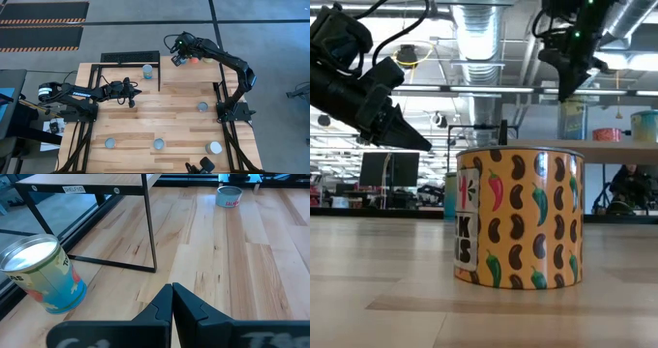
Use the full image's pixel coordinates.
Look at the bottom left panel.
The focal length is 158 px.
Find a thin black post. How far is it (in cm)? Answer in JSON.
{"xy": [149, 222], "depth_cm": 20.9}
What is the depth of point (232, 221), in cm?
37.0
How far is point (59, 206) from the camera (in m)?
2.533
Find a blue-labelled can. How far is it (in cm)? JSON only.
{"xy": [43, 272], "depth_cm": 18.0}
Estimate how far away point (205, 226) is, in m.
0.364
